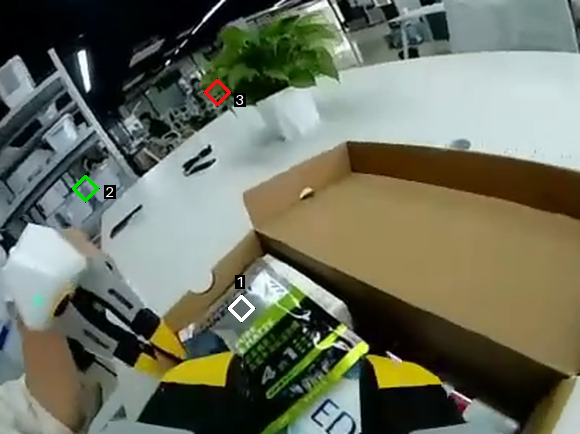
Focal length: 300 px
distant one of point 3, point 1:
point 3
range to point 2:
194.6 cm
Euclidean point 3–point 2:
190.9 cm
